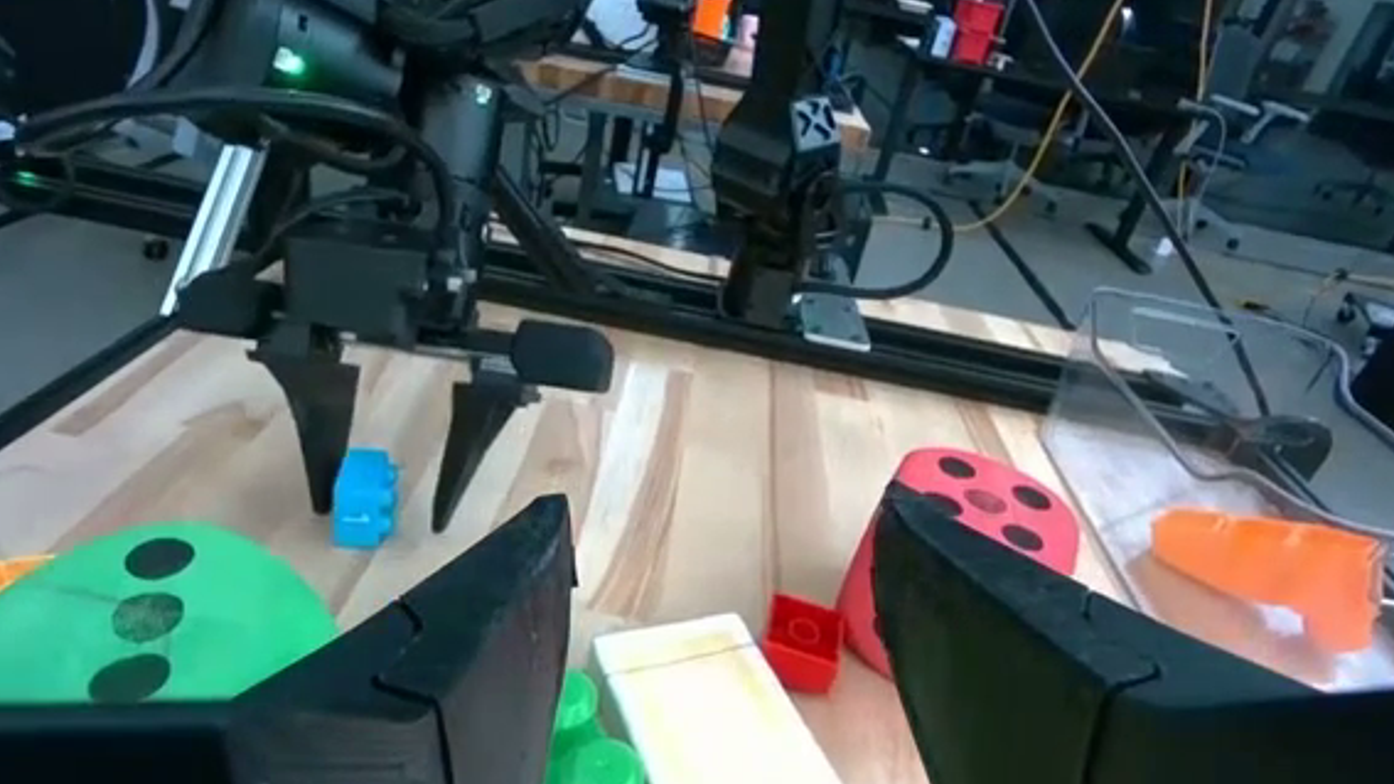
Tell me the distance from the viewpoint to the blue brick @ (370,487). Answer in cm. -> Approximately 35.1cm.
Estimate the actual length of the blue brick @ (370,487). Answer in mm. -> Approximately 45mm.
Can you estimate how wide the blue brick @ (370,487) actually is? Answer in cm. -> Approximately 2.7cm.
